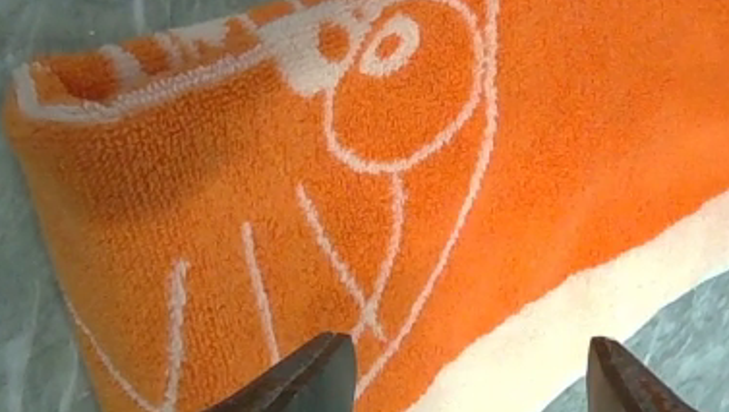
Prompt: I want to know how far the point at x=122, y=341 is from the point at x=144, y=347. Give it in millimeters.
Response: Somewhere around 6mm.

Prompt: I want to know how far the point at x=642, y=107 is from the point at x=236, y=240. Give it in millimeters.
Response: Somewhere around 162mm.

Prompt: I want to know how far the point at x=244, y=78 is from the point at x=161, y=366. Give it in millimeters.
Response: Somewhere around 69mm.

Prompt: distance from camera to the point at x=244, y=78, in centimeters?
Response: That's 19.9cm.

